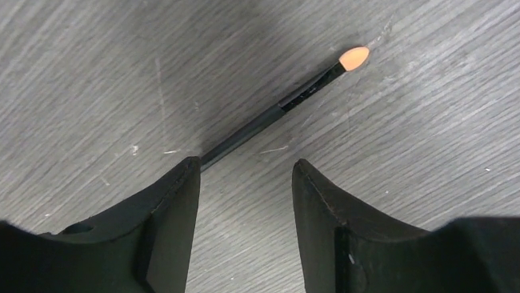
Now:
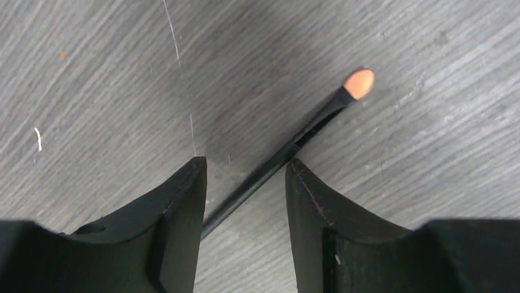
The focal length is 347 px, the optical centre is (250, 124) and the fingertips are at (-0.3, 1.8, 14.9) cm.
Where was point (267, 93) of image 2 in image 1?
[236, 35]
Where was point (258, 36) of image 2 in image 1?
out of view
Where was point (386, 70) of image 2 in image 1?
[356, 13]
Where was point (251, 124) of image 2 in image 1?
[219, 68]
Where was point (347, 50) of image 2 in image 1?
out of view
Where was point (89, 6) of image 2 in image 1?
out of view
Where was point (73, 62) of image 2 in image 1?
out of view
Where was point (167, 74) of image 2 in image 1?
[132, 14]
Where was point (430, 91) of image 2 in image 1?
[397, 36]
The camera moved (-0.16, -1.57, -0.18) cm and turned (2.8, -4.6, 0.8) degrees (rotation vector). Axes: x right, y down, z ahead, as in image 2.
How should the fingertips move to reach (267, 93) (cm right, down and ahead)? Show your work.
Same point in image 1: (236, 35)
Lens distortion: small
With the camera's turn undone = (236, 35) rotated by (-2.8, 4.6, -0.8) degrees = (263, 53)
Parallax in y = 53 - 93 = -40 px
Pixels from centre = 53 - 124 = -71 px
Depth = (focal length · move down - pixels from centre · move ahead) / parallax = (347 · (-1.57) - (-71) · (-0.18)) / (-40) = (-544.79 - 12.78) / (-40) = -557.57 / (-40) = 13.9 cm
Right of the camera = (x - centre x) · depth / focal length = (267 - 250) · 13.9 / 347 = 0.7 cm
Down from the camera = (y - centre y) · depth / focal length = (93 - 124) · 13.9 / 347 = -1.2 cm
From the fingertips = (right, down, depth) - fingertips = (0.7, -1.2, 13.9) - (-0.3, 1.8, 14.9) = (1.0, -3.0, -1.0) cm
If I closed now, would that point be between the fingertips? no
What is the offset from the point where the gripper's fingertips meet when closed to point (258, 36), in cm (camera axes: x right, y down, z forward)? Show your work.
Same point in image 1: out of view, so can't triangulate
Depth ≈ 13.5 cm
Right of the camera = (x - centre x) · depth / focal length = (258 - 250) · 13.5 / 347 = 0.3 cm
Down from the camera = (y - centre y) · depth / focal length = (36 - 124) · 13.5 / 347 = -3.4 cm
From the fingertips = (right, down, depth) - fingertips = (0.3, -3.4, 13.5) - (-0.3, 1.8, 14.9) = (0.6, -5.2, -1.4) cm
If I closed now, would that point be between the fingertips? no
